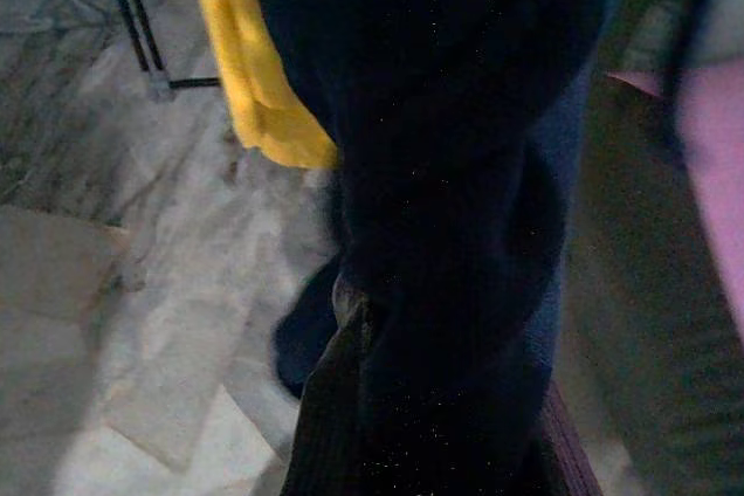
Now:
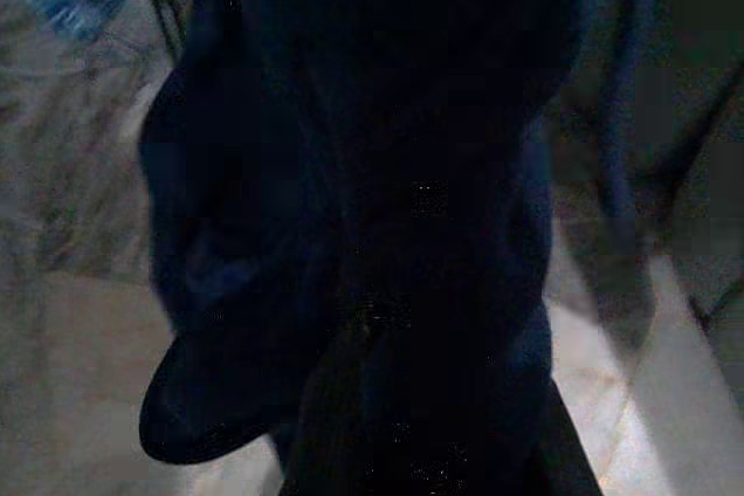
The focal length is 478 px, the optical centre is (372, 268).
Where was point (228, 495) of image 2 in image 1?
[137, 399]
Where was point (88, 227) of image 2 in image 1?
[41, 168]
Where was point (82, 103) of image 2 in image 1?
[48, 59]
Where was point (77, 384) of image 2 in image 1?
[16, 302]
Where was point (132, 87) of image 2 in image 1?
[96, 47]
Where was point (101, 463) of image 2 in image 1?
[28, 369]
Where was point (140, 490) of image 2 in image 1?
[60, 392]
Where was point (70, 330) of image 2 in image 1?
[15, 256]
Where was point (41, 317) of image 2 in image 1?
out of view
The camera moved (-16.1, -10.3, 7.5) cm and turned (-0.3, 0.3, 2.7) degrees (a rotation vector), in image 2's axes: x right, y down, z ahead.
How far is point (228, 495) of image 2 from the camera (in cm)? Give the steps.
Same point in image 1: (137, 399)
Lens distortion: small
With the camera's turn undone = (137, 399) rotated by (0.3, -0.3, -2.7) degrees = (141, 408)
Disparity in x = 141 - 228 = -87 px
Pixels from centre = 141 - 372 = -231 px
Depth = (focal length · move right - pixels from centre · move ahead) / disparity = (478 · (-16.1) - (-231) · 7.5) / (-87) = (-7695.8 - (-1732.5)) / (-87) = -5963.3 / (-87) = 68.5 cm
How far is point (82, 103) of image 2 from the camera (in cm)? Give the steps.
Same point in image 1: (48, 59)
Lens distortion: small
With the camera's turn undone = (48, 59) rotated by (0.3, -0.3, -2.7) degrees = (34, 71)
Disparity in x = 34 - 82 = -48 px
Pixels from centre = 34 - 372 = -338 px
Depth = (focal length · move right - pixels from centre · move ahead) / disparity = (478 · (-16.1) - (-338) · 7.5) / (-48) = (-7695.8 - (-2535)) / (-48) = -5160.8 / (-48) = 107.5 cm
